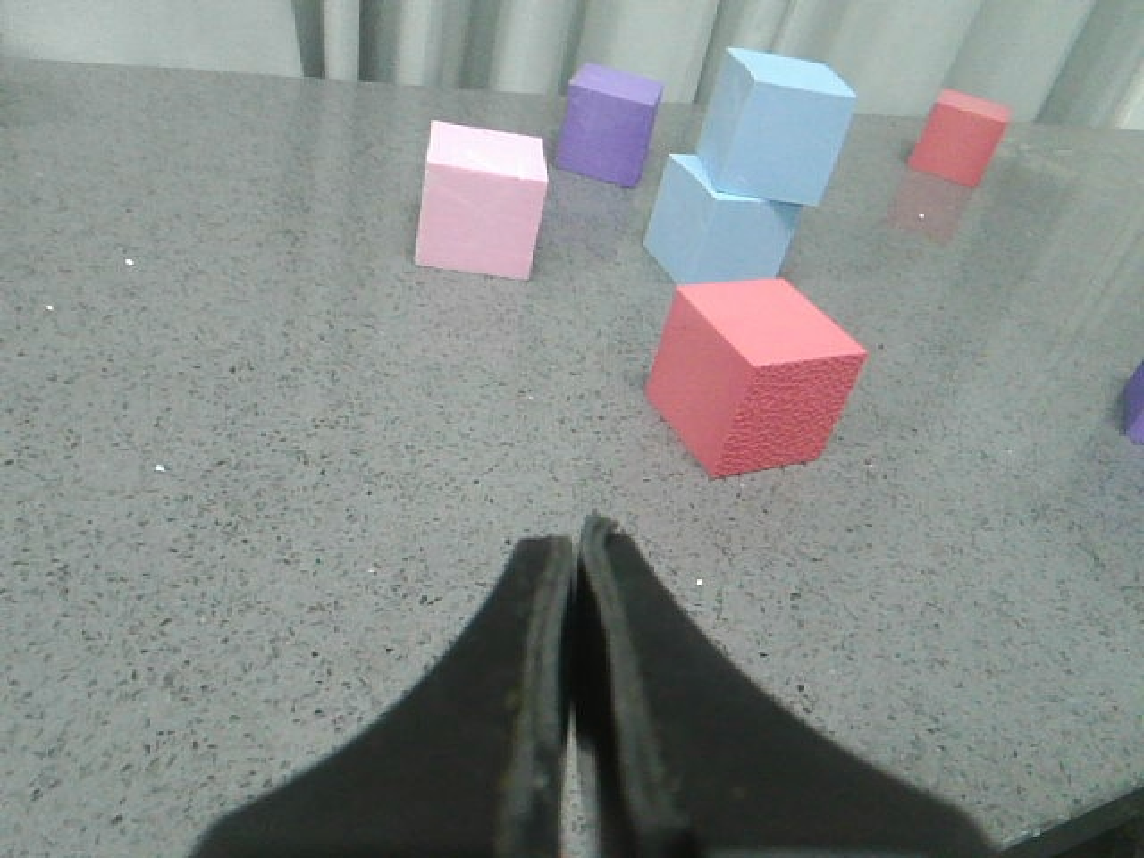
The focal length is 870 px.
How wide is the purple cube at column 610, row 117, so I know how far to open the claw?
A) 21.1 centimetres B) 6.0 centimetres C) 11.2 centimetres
B
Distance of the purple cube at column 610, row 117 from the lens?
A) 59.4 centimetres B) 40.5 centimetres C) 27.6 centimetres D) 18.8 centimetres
A
